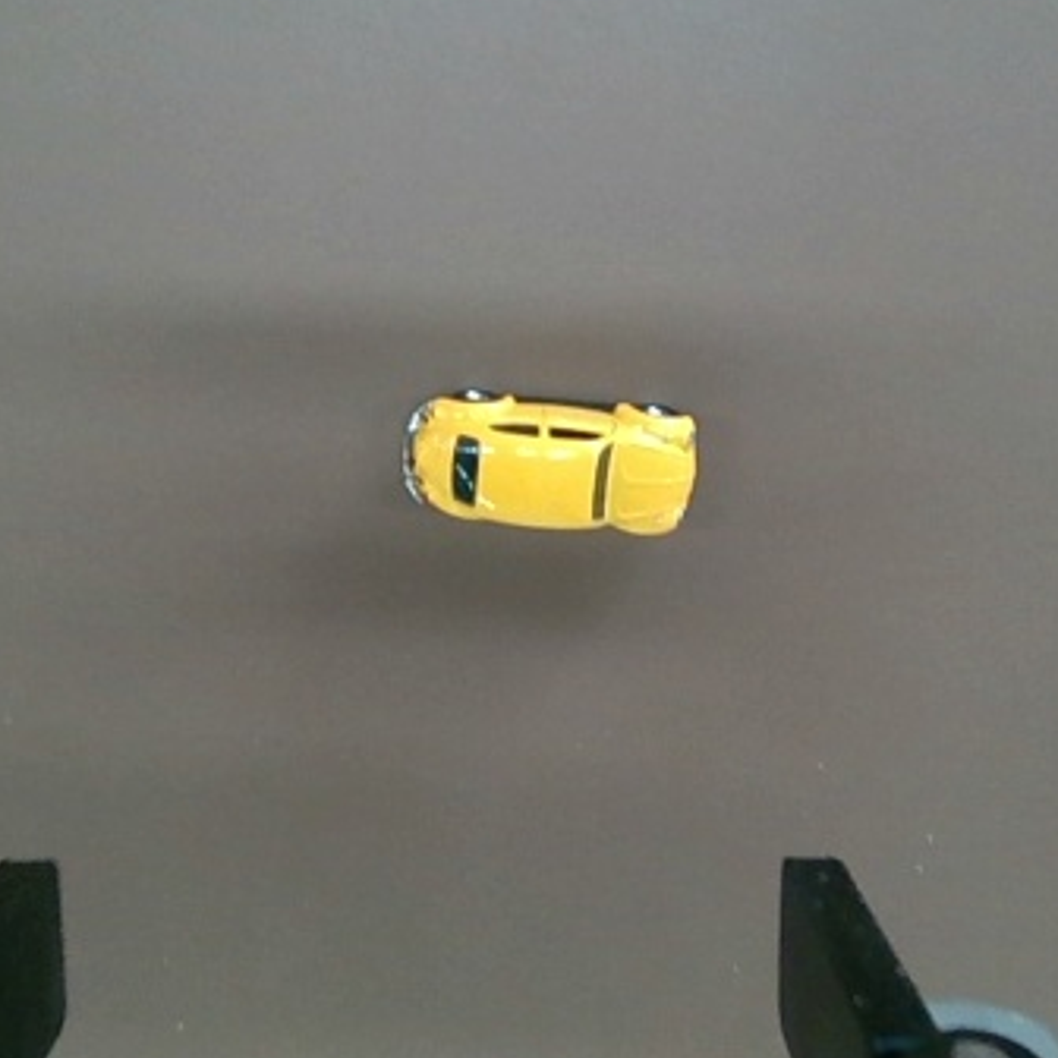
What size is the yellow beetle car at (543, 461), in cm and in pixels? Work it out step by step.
Real size ~ 10.9 cm
Opposite edges: (403, 449), (695, 475)
Size in pixels = sqrt((695 - 403)**2 + (475 - 449)**2) = 293 px
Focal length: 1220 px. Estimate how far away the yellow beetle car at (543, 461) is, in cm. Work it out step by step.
Distance = focal length * real size / size in pixels = 1220 * 10.9 / 293 = 45.4 cm
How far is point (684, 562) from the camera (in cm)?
48.5
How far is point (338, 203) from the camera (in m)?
0.446
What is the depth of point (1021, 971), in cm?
53.7
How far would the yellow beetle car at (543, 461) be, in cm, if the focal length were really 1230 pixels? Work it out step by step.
Distance = focal length * real size / size in pixels = 1230 * 10.9 / 293 = 45.8 cm
